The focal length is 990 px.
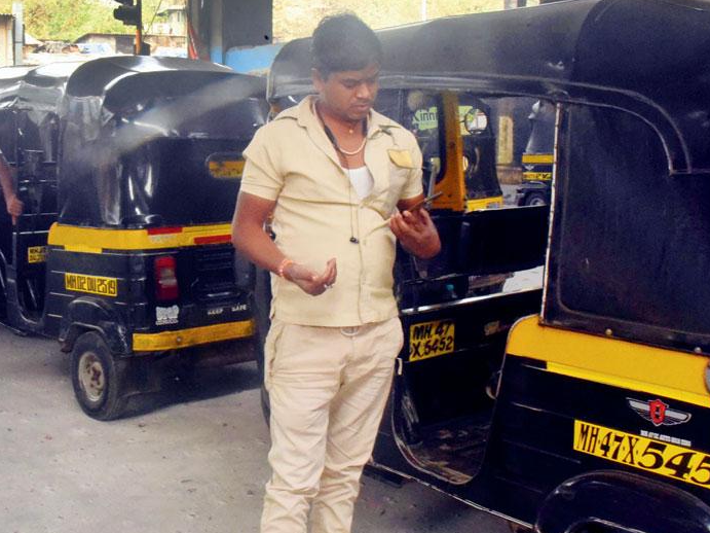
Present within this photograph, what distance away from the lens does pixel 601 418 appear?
3196 mm

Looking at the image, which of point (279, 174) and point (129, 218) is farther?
point (129, 218)

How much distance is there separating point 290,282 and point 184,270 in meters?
2.80

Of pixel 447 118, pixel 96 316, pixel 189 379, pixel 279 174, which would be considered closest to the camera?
pixel 279 174

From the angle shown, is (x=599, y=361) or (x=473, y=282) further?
(x=473, y=282)

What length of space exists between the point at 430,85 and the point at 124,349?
9.05 ft

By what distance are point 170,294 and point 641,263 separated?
3248 millimetres

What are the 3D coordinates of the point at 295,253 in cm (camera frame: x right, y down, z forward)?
(-19, -4, 319)

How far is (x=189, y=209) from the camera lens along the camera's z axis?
19.4ft

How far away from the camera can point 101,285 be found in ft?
18.9

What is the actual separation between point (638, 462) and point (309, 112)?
149 cm

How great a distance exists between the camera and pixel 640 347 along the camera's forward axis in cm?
312

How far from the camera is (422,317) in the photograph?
4392 millimetres

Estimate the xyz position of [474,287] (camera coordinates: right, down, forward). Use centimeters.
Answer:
(65, 12, 558)

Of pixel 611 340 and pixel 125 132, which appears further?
pixel 125 132

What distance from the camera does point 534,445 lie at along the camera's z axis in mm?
3395

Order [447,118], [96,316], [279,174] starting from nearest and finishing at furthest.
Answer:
[279,174], [447,118], [96,316]

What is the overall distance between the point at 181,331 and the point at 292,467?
276 centimetres

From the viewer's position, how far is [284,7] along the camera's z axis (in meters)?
54.5

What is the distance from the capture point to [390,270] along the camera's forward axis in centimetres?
336

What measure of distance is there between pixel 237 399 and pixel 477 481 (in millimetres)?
3047

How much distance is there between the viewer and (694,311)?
3.02 metres

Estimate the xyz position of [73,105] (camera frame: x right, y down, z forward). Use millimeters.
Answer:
(-1709, -981, 5910)
